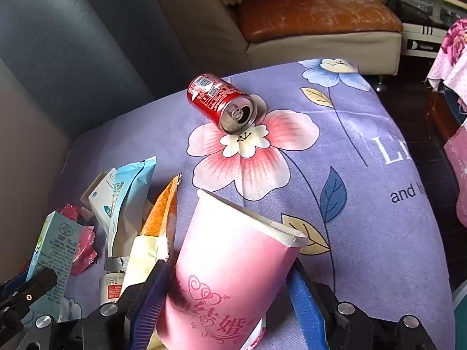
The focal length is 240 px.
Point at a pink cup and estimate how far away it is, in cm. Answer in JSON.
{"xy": [232, 283], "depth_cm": 9.6}
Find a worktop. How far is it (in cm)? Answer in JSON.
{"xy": [366, 195], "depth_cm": 20.2}
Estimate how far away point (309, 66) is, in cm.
31.8
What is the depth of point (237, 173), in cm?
26.3
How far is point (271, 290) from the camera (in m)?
0.10
